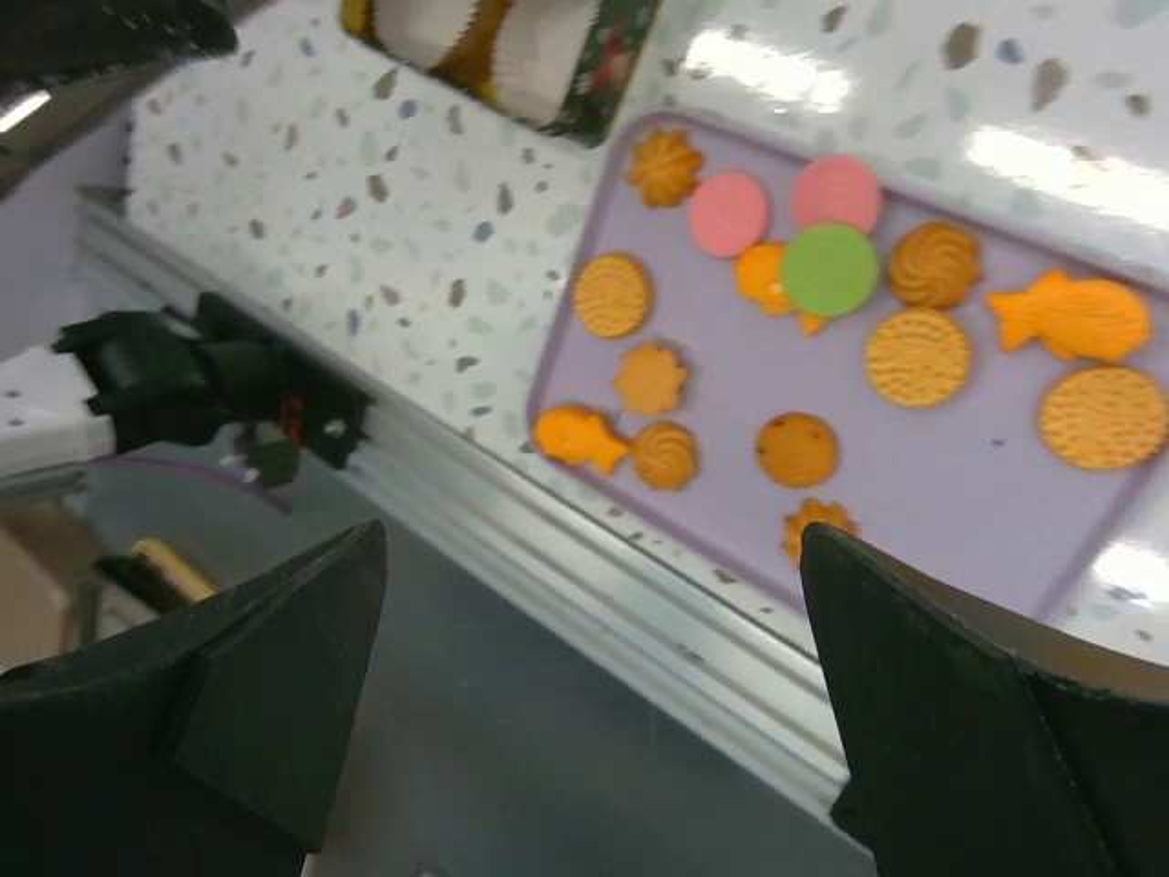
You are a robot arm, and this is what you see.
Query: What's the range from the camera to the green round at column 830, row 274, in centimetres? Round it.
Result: ~34 centimetres
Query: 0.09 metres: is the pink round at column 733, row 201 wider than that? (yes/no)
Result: No
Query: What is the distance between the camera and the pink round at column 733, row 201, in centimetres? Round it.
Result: ~37 centimetres
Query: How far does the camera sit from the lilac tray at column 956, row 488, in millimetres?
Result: ~354 millimetres
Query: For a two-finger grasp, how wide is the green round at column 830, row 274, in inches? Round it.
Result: ~2 inches
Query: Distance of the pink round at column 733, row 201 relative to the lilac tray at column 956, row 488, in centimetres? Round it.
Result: ~18 centimetres
